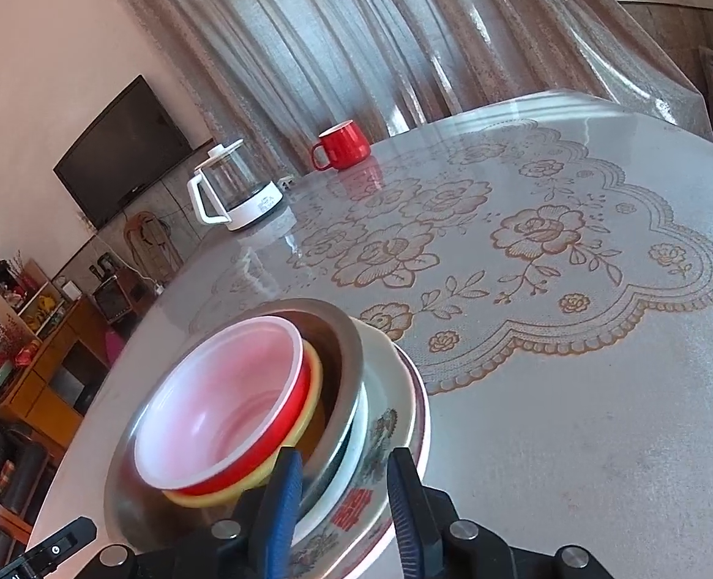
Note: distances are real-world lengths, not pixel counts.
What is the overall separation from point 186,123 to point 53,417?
2.17m

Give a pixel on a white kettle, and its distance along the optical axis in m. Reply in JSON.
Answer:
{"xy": [236, 191], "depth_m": 0.717}

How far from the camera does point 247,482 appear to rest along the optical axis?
14.1 centimetres

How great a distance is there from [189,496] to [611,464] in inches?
7.90

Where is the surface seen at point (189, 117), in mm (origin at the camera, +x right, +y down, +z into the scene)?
(-911, -1015, 1824)

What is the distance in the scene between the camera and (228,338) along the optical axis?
226mm

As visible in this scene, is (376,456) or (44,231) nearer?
(376,456)

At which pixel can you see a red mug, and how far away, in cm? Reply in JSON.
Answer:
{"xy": [343, 146], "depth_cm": 73.4}

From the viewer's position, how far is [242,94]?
5.664 ft

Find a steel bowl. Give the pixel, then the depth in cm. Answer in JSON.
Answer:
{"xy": [343, 353], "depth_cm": 16.7}

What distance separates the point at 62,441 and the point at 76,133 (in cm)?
212.4

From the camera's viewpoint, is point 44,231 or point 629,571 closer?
point 629,571

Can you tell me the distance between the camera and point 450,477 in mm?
167

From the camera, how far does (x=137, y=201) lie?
2.11m

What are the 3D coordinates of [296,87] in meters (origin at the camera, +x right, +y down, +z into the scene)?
(-0.285, -1.038, 1.694)

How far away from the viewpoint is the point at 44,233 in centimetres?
221.3

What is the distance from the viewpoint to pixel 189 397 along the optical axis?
0.22 m

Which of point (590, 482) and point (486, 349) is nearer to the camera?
point (590, 482)

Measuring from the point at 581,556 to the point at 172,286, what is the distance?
777mm

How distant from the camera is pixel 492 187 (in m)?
0.41

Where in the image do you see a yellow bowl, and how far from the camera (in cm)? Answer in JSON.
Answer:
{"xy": [314, 387], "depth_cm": 16.6}

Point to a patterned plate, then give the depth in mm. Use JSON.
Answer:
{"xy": [380, 439], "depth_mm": 162}
